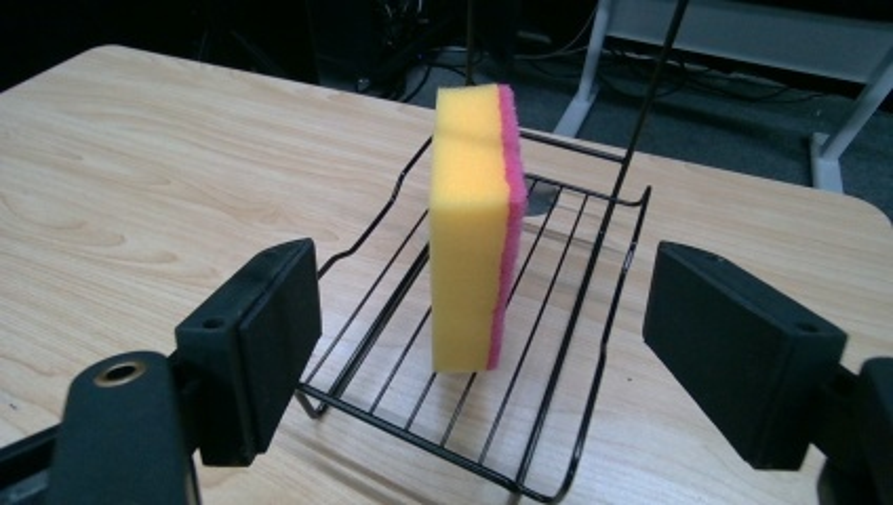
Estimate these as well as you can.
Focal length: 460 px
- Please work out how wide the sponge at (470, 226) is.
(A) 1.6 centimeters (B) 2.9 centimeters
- (B) 2.9 centimeters
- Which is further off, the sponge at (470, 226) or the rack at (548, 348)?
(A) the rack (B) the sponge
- (A) the rack
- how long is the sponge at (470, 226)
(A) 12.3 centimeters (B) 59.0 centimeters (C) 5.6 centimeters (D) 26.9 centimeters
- (A) 12.3 centimeters
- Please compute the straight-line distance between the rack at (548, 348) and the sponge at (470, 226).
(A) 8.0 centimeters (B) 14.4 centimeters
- (B) 14.4 centimeters
